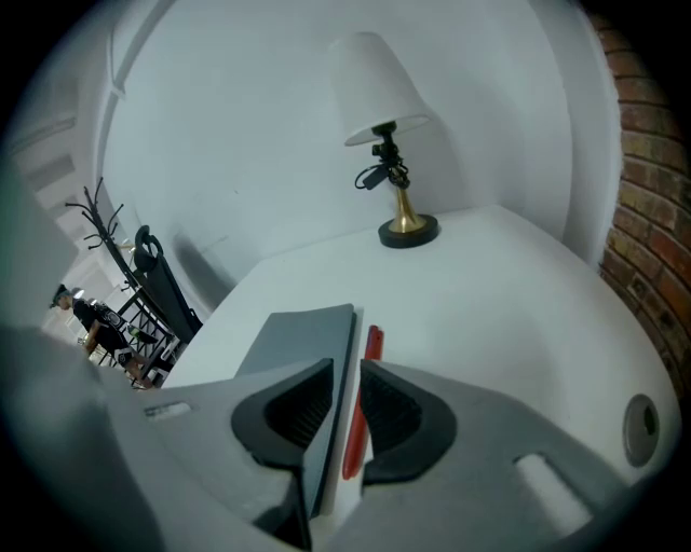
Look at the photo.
Q: How far do you reckon the spot at (392, 196) is from the spot at (342, 234)?
A) 18.0 cm B) 10.0 cm C) 5.6 cm D) 3.1 cm
A: A
Q: Depth to the spot at (249, 325), please.
A) 265.9 cm B) 126.9 cm C) 28.9 cm D) 60.5 cm
A: C
Q: Check whether the distance from the camera to the spot at (201, 331) is below 17 cm.
A) Yes B) No
A: B
Q: How far is the spot at (354, 341) from where the picture was taken?
A) 9.2 cm B) 18.9 cm
A: B
Q: please estimate depth for the spot at (342, 234)
A) 19.6 cm B) 48.5 cm C) 30.9 cm
A: B
